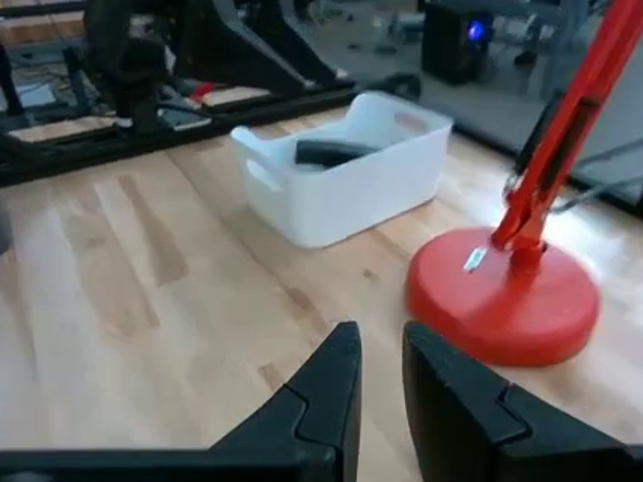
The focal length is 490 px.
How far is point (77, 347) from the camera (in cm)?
36.3
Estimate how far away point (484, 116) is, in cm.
304.7
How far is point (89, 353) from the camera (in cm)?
35.9
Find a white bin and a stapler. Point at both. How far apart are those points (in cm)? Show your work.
White bin: pixel (354, 186), depth ≈ 43.9 cm
Stapler: pixel (335, 148), depth ≈ 52.0 cm
Gap in the image plane ≈ 5.6 cm
Depth gap = 52.0 − 43.9 = 8.1 cm
Total distance = √(gap in the image plane² + depth gap²) = √(5.6² + 8.1²) = 9.8 cm
